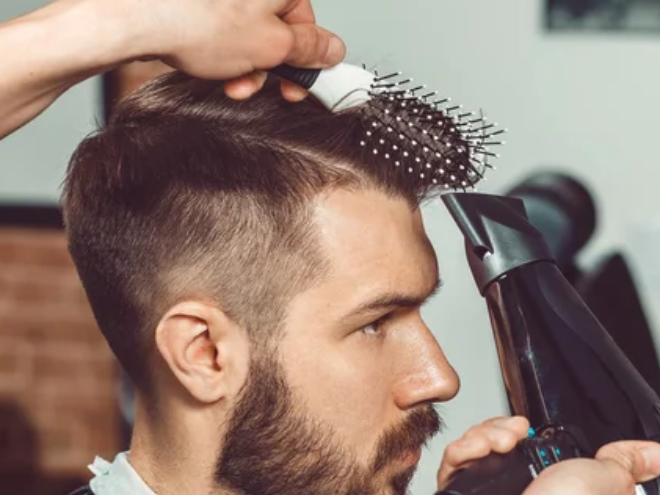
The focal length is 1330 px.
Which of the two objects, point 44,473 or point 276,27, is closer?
point 276,27

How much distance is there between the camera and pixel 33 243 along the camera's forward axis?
12.2 feet

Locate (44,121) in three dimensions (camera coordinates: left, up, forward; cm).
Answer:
(79, 35, 367)

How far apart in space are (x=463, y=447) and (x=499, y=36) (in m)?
2.39

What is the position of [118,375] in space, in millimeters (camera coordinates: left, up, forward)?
(579, -350, 3626)

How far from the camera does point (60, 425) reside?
148 inches

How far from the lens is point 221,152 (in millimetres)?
1230

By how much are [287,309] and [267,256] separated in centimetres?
5

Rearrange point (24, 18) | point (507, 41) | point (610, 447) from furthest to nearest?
point (507, 41), point (610, 447), point (24, 18)

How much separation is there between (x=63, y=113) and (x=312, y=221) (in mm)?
2537

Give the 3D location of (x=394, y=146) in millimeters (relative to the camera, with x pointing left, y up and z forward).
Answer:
(-61, 95, 1258)

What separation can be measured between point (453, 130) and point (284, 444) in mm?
336

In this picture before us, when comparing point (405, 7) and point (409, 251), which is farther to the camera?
point (405, 7)

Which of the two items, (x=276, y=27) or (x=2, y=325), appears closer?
(x=276, y=27)

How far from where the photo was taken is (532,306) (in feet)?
3.73

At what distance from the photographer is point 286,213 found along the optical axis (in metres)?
1.24

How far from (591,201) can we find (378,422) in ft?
2.93

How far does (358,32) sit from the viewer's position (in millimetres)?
3390

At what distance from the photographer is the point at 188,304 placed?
123 cm

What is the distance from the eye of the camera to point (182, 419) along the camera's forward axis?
50.3 inches

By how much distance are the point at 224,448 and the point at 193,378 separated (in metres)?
0.08

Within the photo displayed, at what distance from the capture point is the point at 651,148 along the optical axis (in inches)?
132

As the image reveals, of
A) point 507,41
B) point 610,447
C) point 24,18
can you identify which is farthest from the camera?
point 507,41
